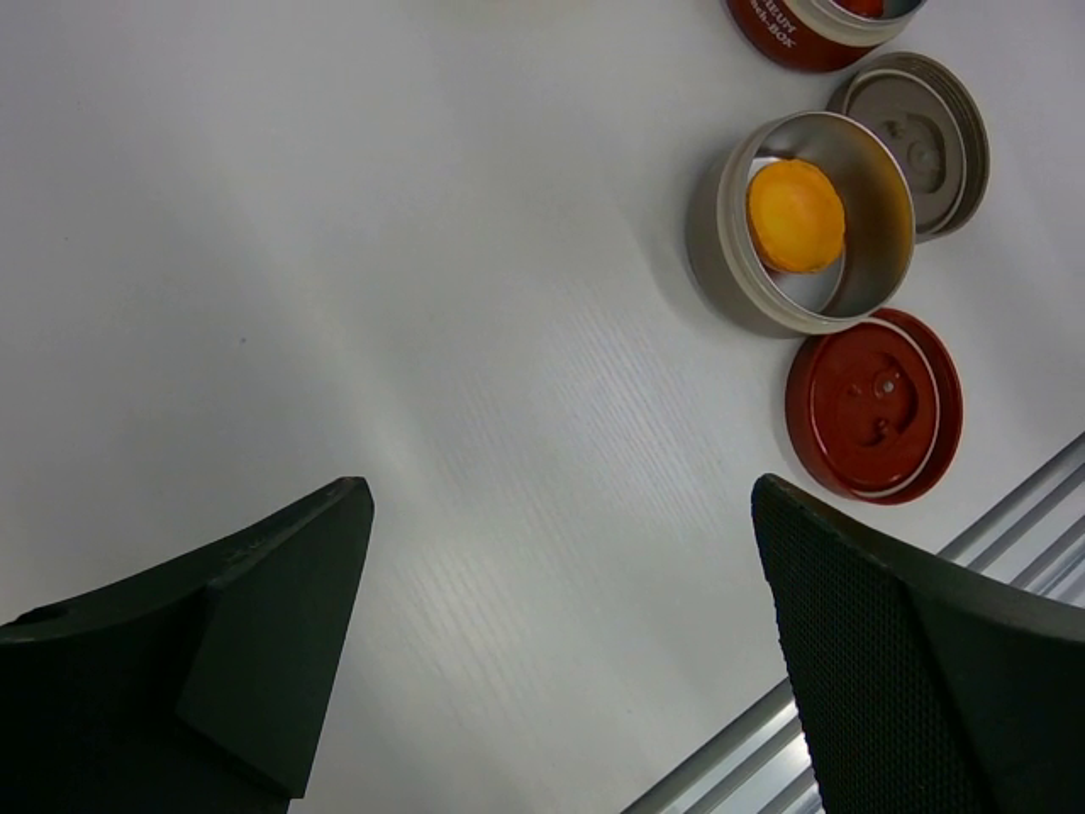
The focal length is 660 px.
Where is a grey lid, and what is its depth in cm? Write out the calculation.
Location: (906, 97)
Edges: (872, 61), (974, 211)
Span in the image = √((974 - 872)² + (211 - 61)²) = 181 px
Physical span ≈ 11.5 cm
Distance from the camera = focal length · physical span / span in the image = 660 · 11.5 / 181 = 41.9 cm
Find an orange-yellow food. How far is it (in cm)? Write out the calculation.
Location: (797, 211)
Edges: (796, 160), (796, 272)
Span in the image = 272 - 160 = 112 px
Physical span ≈ 6.3 cm
Distance from the camera = focal length · physical span / span in the image = 660 · 6.3 / 112 = 37.1 cm
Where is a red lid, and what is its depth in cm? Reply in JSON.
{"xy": [875, 402], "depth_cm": 39.8}
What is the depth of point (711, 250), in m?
0.346
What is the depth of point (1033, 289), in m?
0.451
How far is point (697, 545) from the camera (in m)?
0.363
